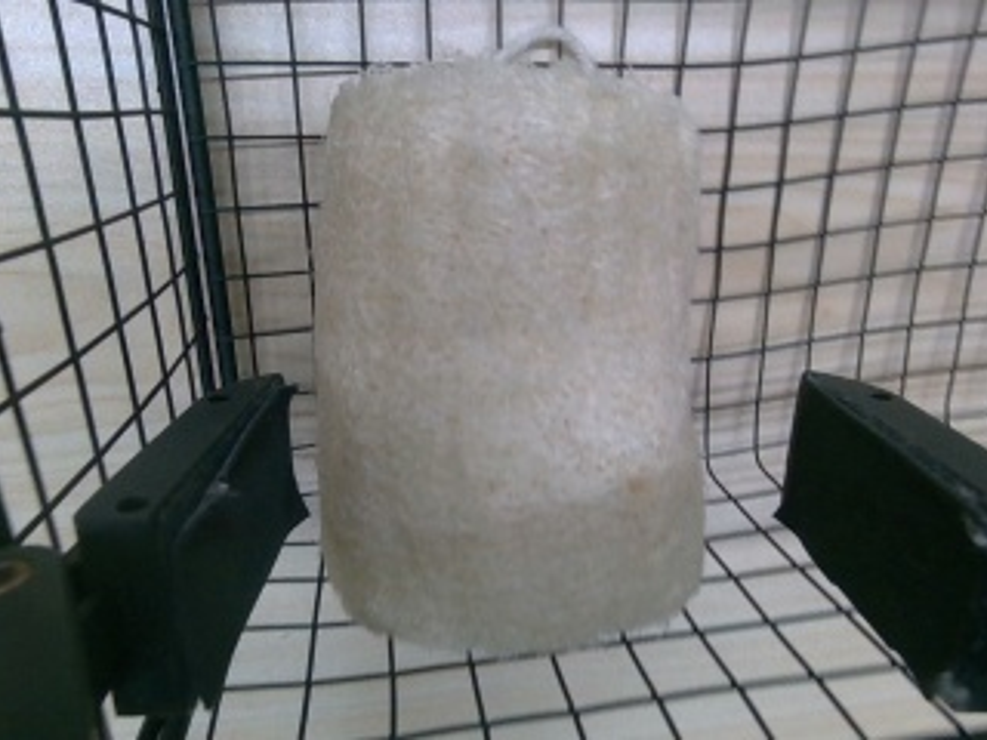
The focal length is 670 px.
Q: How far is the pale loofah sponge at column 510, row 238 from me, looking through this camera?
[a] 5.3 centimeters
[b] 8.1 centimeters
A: b
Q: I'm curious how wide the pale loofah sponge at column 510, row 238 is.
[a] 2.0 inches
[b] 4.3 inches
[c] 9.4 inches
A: a
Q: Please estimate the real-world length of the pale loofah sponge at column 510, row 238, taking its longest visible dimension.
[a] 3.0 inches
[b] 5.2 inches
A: a
